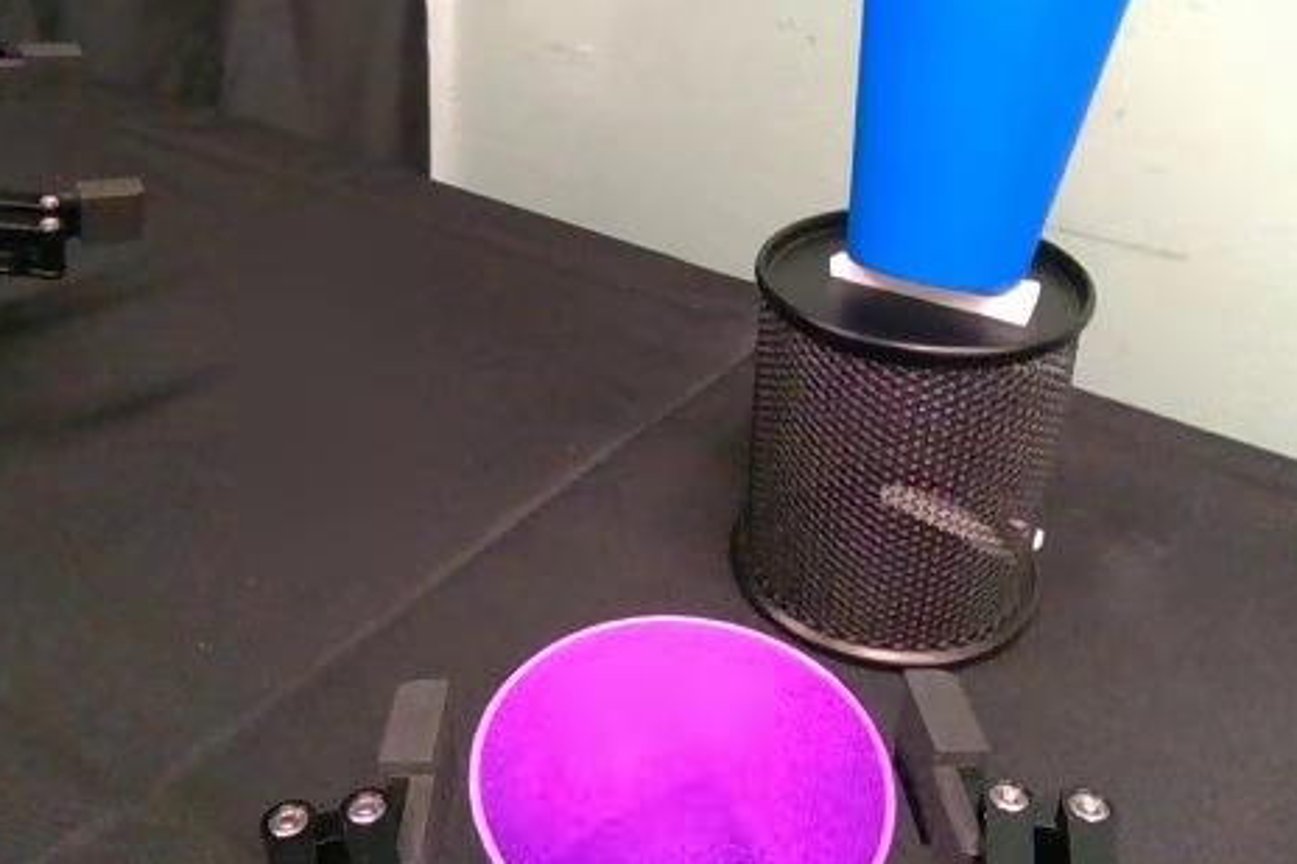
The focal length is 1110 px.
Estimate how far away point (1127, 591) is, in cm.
32.2
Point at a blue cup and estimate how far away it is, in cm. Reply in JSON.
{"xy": [979, 99], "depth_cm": 24.0}
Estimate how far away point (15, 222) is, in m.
0.306
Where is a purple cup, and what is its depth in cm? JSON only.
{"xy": [680, 787], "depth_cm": 17.3}
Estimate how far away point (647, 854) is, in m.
0.175
